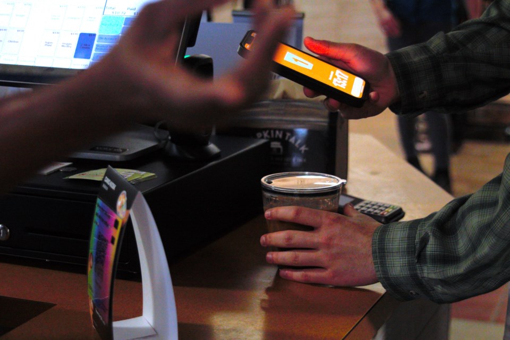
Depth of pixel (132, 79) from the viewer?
approx. 55.5 cm
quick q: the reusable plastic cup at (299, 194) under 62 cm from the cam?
no
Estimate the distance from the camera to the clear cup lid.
approx. 100.6 cm
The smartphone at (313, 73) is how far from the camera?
approx. 100.1 cm
